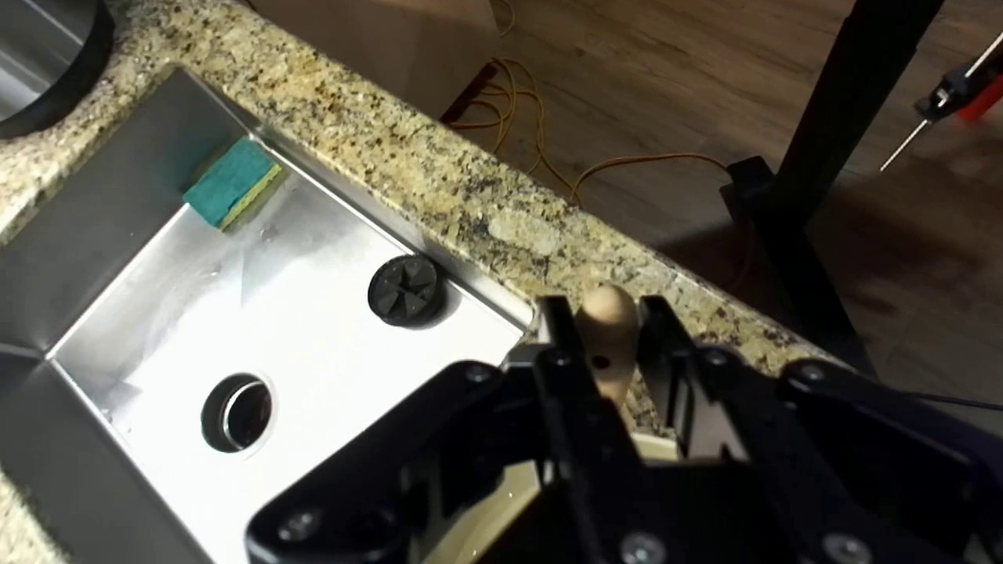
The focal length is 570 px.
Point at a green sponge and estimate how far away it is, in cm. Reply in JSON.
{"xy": [233, 182], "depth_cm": 73.0}
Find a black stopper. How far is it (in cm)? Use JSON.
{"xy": [406, 290], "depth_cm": 63.0}
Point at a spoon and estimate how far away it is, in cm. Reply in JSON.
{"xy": [609, 322], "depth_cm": 16.1}
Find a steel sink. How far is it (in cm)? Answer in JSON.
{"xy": [330, 377], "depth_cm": 64.8}
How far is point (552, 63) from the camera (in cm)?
157.1
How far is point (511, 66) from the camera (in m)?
1.595
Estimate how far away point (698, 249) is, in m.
1.328
